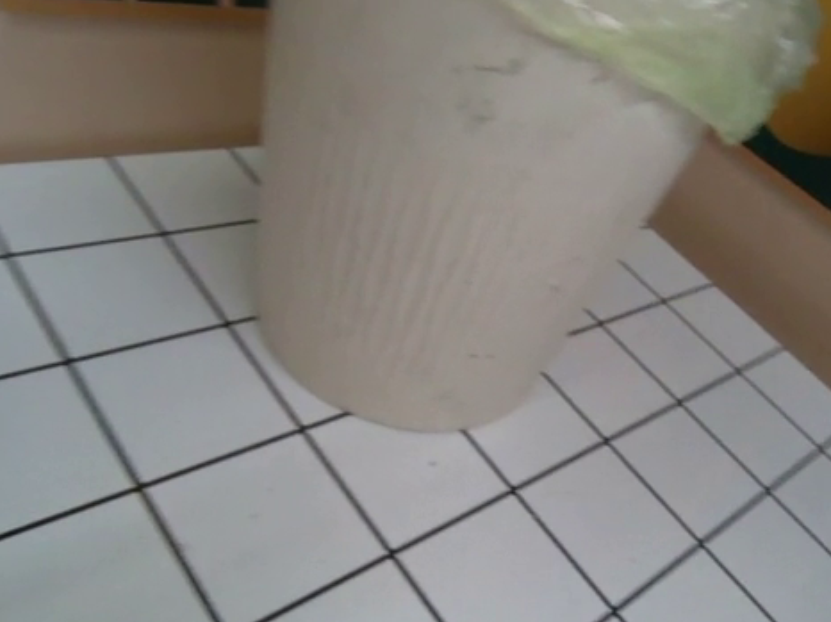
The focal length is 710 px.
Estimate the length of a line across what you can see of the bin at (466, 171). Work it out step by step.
Physical span: about 20.2 cm
Edges: (267, 111), (583, 304)
Span in pixels = sqrt((583 - 267)^2 + (304 - 111)^2) = 370 px
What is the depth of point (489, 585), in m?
0.412
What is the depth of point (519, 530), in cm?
44.7
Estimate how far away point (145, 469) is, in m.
0.386
